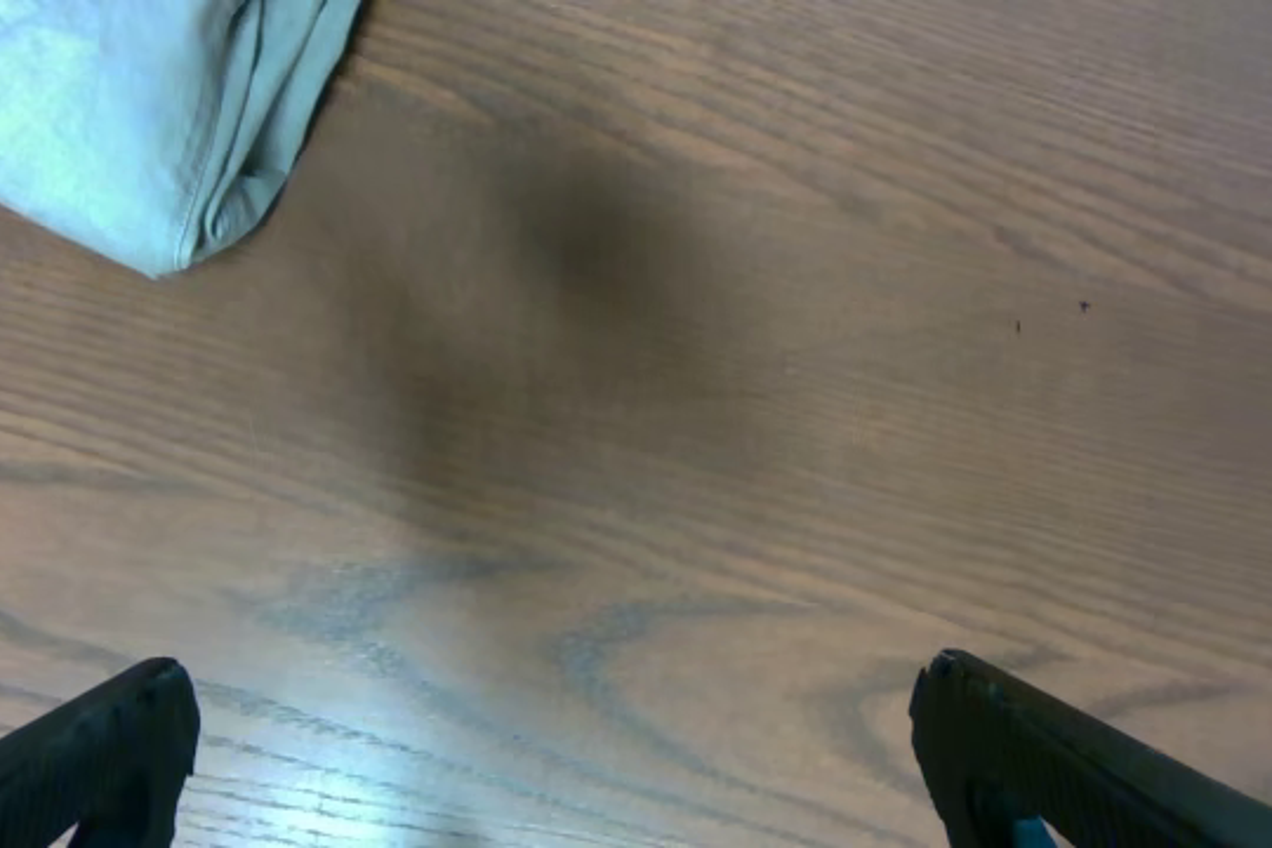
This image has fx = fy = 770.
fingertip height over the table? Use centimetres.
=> About 20.5cm
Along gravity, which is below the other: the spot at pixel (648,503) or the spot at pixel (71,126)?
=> The spot at pixel (648,503)
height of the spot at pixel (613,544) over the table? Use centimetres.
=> About 0.0cm
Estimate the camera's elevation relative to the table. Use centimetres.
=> About 30.4cm
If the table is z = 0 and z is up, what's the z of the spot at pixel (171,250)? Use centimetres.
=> About 3.5cm
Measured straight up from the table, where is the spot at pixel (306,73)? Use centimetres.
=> About 1.8cm
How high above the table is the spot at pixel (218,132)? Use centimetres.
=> About 4.0cm
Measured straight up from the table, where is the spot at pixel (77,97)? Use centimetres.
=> About 6.0cm
